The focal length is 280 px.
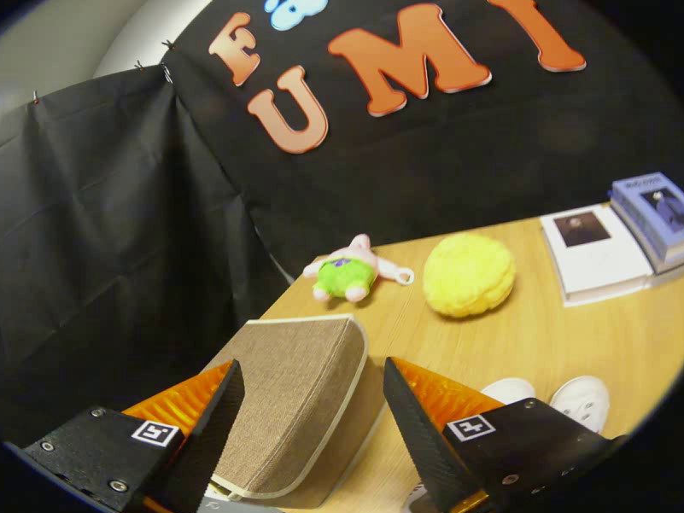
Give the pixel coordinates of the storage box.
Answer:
(296, 409)

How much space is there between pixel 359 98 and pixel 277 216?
2.142ft

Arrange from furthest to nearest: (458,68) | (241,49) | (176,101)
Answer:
(176,101) → (241,49) → (458,68)

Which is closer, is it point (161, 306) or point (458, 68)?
point (458, 68)

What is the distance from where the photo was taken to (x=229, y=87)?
2.747ft

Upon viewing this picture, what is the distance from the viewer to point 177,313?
2.933ft

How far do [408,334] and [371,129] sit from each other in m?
0.633

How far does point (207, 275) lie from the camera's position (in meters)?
1.014

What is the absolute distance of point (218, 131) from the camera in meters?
0.981

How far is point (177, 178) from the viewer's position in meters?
0.943

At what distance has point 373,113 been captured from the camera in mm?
694

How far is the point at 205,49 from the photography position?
0.743 meters

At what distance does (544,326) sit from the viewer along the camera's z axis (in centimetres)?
32.2

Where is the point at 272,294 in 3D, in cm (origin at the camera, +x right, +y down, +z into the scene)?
(-30.7, 19.9, 121.7)

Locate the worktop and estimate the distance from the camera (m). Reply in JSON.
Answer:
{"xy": [527, 332], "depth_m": 0.334}

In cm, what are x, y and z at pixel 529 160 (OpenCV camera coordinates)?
(48.0, -27.0, 55.1)

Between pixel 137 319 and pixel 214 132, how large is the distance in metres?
0.919

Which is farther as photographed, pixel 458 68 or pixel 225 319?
pixel 225 319

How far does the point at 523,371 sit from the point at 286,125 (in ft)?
3.266
